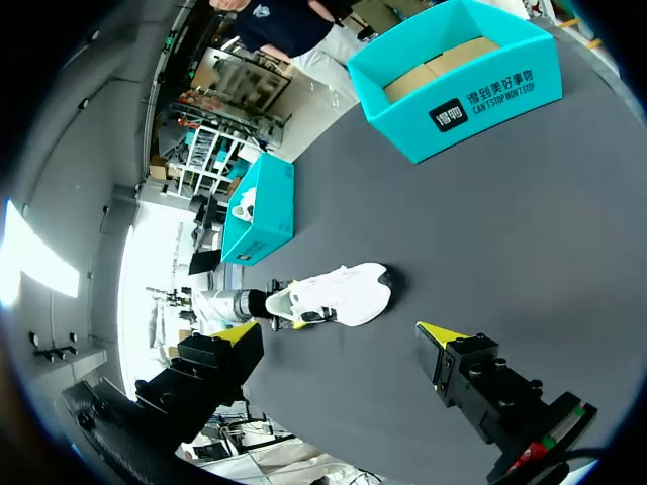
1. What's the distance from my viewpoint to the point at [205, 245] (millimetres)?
3645
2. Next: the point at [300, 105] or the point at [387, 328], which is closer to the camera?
point at [387, 328]
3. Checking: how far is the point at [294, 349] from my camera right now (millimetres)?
549
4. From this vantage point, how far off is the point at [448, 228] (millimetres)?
306
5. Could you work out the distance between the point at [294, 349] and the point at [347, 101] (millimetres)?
2489
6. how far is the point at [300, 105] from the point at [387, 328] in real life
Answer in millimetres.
3719
